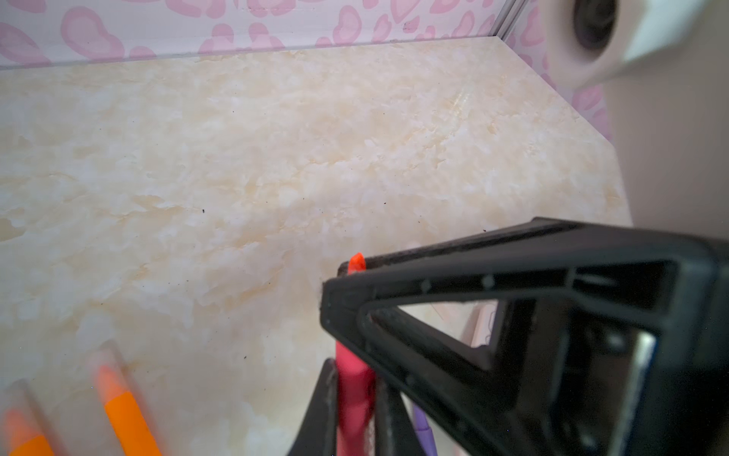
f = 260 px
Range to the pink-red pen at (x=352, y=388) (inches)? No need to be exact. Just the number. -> 3
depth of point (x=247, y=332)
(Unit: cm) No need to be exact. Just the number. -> 22
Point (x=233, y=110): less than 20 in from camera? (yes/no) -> yes
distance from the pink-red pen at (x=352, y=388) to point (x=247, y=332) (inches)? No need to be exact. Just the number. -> 7
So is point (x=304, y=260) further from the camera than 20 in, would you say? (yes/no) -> no
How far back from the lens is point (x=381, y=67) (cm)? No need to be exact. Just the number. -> 45
